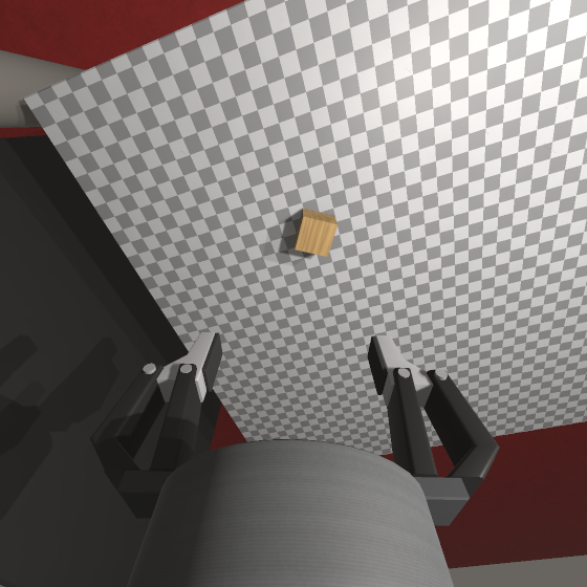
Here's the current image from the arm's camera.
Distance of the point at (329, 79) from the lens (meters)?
Approximately 0.345 meters.
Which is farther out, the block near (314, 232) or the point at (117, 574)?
The point at (117, 574).
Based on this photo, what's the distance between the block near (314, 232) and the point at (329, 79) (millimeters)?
Approximately 179 millimeters.
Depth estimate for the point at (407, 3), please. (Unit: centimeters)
Approximately 31.1 centimeters.
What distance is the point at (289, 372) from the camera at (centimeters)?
Approximately 59.5 centimeters.
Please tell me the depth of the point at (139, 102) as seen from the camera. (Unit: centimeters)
Approximately 35.8 centimeters.
